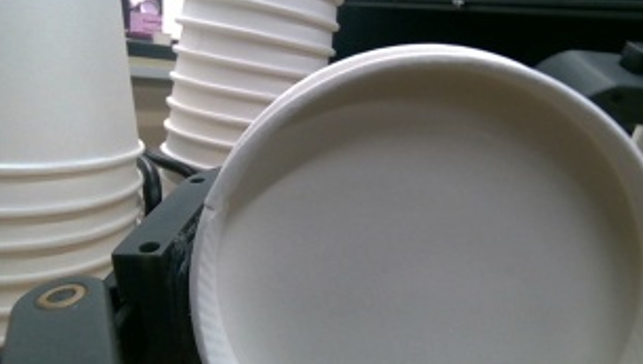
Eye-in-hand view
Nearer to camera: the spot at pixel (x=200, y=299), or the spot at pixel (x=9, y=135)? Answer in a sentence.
Pretty sure it's the spot at pixel (x=200, y=299).

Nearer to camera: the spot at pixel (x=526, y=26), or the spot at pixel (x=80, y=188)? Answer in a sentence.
Pretty sure it's the spot at pixel (x=80, y=188).

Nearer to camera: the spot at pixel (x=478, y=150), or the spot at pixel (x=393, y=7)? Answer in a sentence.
Pretty sure it's the spot at pixel (x=478, y=150).

